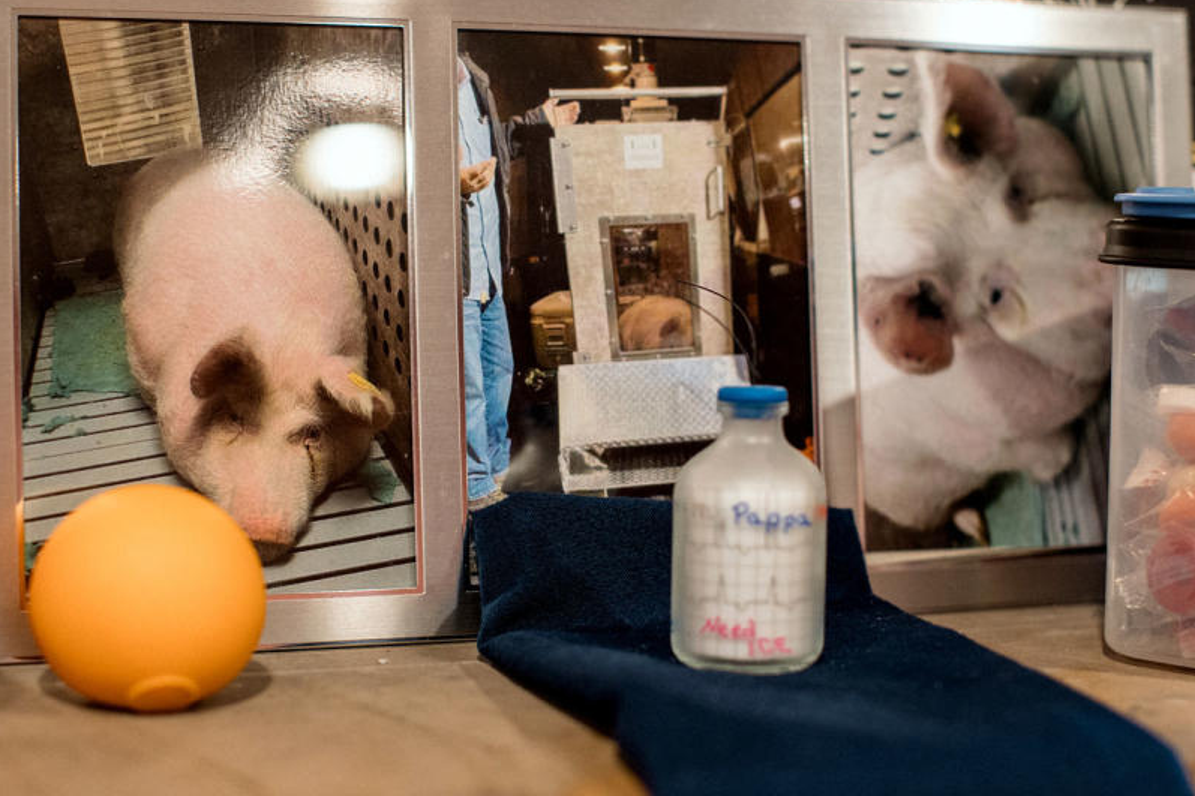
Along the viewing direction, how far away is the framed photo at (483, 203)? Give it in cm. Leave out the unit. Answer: 64.1
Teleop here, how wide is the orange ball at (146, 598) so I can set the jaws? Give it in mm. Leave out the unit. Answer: 65
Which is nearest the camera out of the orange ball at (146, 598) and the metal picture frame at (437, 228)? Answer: orange ball
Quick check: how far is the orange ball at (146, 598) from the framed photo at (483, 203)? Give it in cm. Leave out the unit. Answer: 18.3
